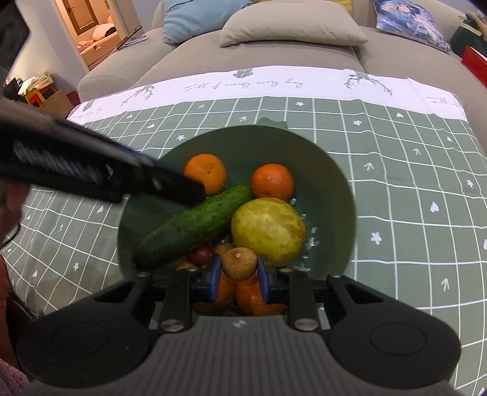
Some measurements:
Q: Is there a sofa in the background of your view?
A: Yes, a light-coloured sofa with cushions is behind the table.
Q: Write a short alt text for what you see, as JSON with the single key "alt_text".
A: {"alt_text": "A gripper holding a small round brown object above a bowl of fruit and vegetables on a checked tablecloth"}
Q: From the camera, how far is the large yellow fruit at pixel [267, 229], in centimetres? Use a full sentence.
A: The large yellow fruit at pixel [267, 229] is at a depth of 18.0 centimeters.
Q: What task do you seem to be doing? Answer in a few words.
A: Moving produce into or out of a bowl
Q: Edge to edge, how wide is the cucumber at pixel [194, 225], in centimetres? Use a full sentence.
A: The cucumber at pixel [194, 225] has a width of 3.5 centimeters.
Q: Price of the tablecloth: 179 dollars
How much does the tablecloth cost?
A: The tablecloth costs 179 dollars.
